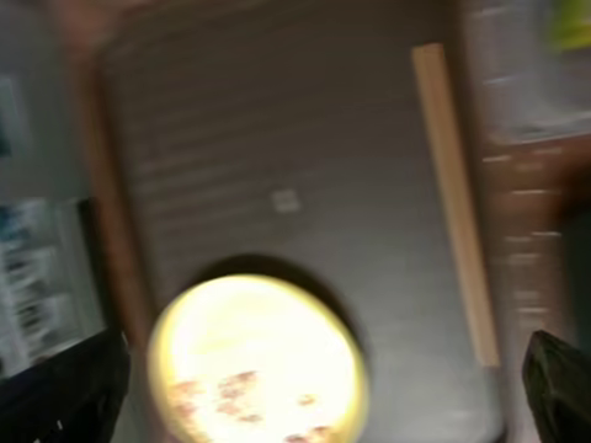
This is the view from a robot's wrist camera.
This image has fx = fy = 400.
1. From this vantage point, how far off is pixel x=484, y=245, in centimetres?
28.4 cm
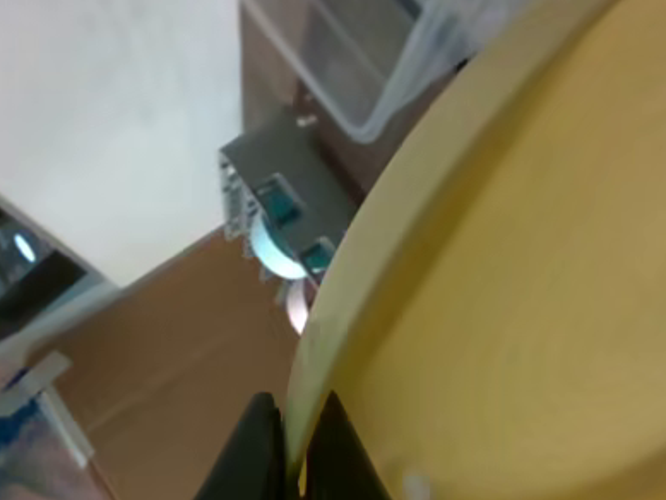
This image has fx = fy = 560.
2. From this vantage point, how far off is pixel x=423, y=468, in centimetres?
12.3 cm
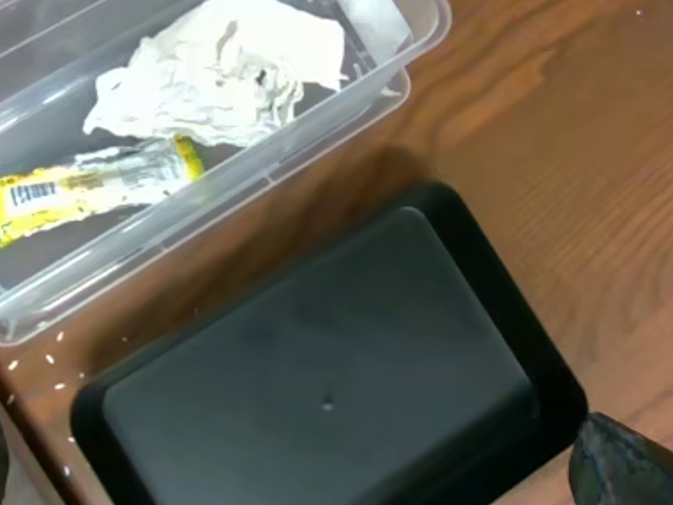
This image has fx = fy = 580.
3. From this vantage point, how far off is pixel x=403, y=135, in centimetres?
40.9 cm
